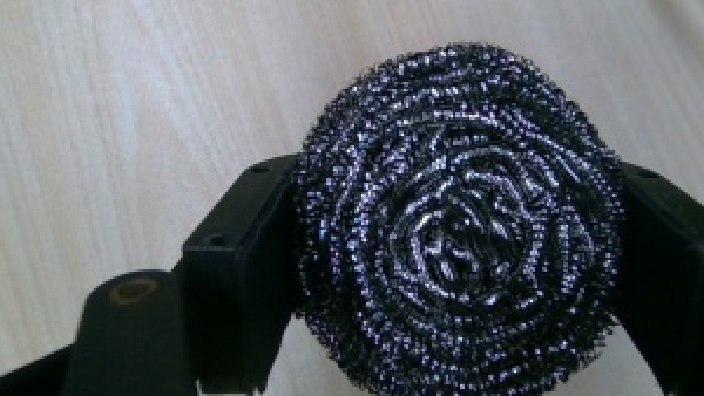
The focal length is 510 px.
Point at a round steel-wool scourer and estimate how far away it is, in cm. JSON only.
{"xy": [456, 176], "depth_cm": 6.6}
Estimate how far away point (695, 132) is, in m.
0.15
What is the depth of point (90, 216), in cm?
14.8
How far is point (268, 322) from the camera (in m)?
0.07
